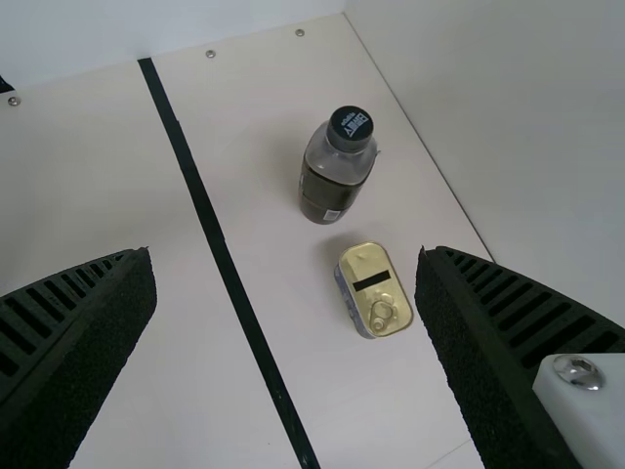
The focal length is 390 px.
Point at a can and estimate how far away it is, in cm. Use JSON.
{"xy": [378, 305], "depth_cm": 40.2}
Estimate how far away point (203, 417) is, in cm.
38.4
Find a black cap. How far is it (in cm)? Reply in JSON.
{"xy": [350, 126], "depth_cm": 33.2}
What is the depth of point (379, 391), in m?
0.415
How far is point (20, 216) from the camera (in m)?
0.431
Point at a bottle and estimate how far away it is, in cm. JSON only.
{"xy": [342, 150], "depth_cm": 34.0}
